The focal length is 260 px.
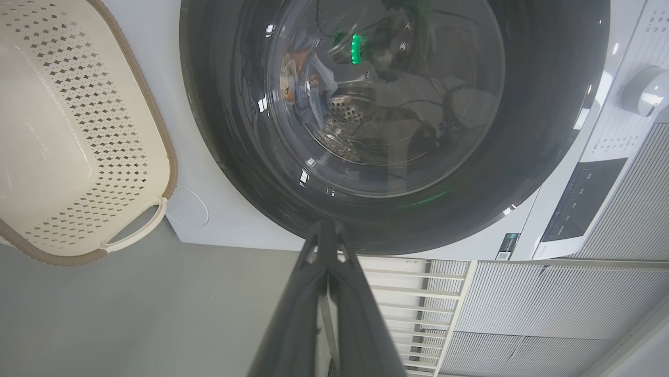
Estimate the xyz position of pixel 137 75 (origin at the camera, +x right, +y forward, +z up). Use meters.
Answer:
(-0.255, 0.319, 0.137)

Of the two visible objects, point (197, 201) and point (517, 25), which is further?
point (197, 201)

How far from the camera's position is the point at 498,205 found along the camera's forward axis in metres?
0.32

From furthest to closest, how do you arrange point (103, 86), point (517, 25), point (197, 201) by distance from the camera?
point (197, 201) > point (103, 86) > point (517, 25)

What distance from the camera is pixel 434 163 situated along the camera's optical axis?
0.36m

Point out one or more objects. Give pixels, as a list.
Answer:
- perforated steel drum (353, 112)

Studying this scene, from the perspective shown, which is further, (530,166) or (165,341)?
(165,341)

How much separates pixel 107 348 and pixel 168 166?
0.31 meters

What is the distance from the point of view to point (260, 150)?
34.4cm

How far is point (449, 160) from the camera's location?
34.3cm

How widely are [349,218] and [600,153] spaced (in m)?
0.34

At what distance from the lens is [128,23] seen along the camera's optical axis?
302 millimetres

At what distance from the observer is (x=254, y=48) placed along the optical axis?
29.1 centimetres

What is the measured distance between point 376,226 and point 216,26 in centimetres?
32.0

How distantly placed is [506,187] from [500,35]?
6.77 inches

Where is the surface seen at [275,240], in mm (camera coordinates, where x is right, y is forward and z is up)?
(-110, 469, -109)

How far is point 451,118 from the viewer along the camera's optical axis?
32.5cm

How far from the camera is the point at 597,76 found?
229mm
